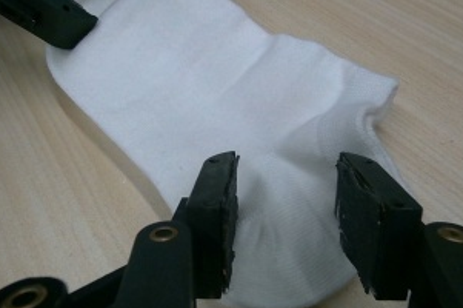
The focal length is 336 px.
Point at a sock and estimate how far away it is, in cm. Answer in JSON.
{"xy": [186, 73], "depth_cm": 13.3}
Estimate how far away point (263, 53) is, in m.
0.132
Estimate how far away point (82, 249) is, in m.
0.116
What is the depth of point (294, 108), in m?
0.111
